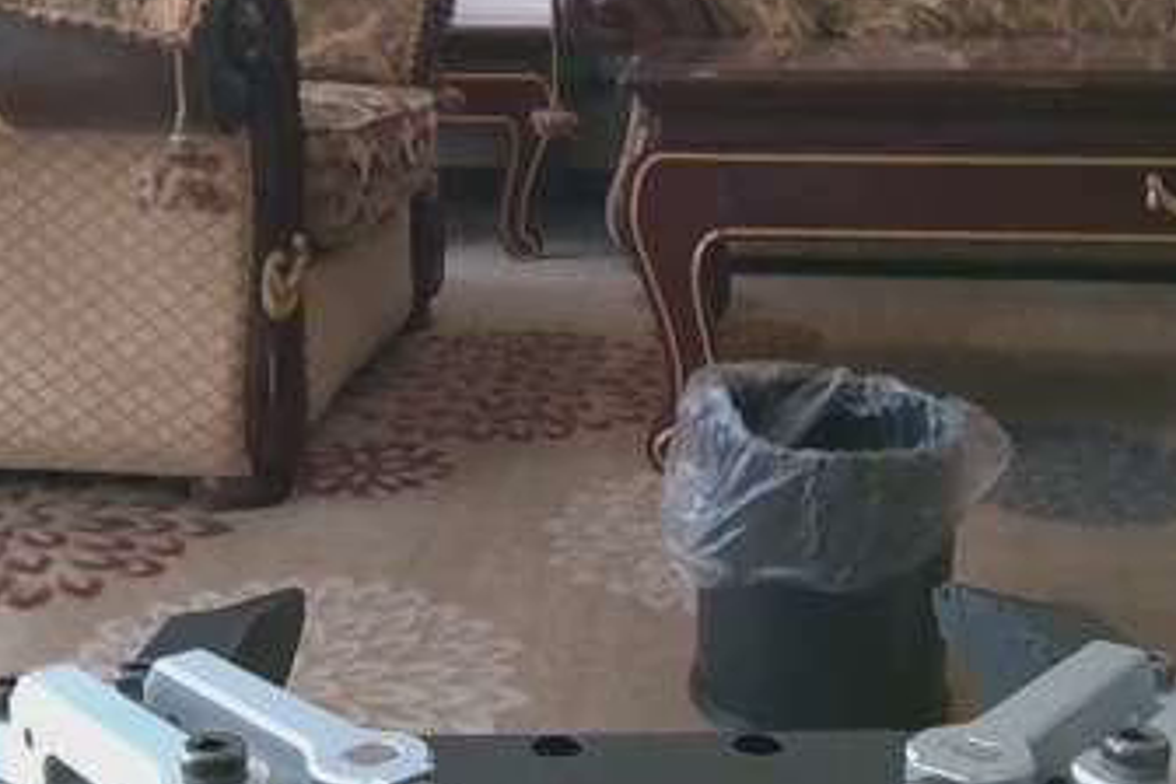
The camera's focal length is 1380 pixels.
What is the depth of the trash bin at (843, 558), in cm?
112.0
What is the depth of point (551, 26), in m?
2.886
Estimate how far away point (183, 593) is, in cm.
142.6
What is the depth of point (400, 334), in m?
2.424
